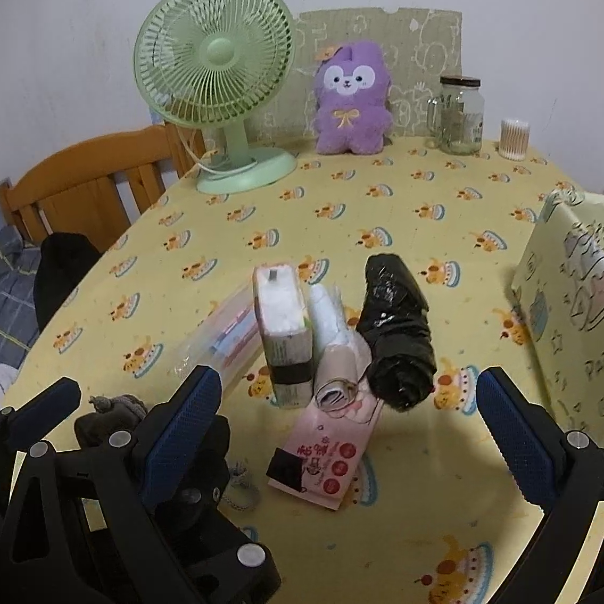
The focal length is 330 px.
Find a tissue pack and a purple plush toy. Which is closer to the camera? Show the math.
Tissue pack: pixel (282, 333), depth ≈ 14.2 cm
Purple plush toy: pixel (350, 99), depth ≈ 48.6 cm
Depths: 14.2 < 48.6
Closer to the camera: tissue pack
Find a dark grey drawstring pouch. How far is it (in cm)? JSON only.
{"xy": [111, 418], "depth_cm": 13.2}
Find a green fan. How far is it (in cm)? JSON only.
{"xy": [223, 88], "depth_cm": 33.0}
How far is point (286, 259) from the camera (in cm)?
30.6
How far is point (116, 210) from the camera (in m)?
0.709
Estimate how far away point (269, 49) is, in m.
0.335
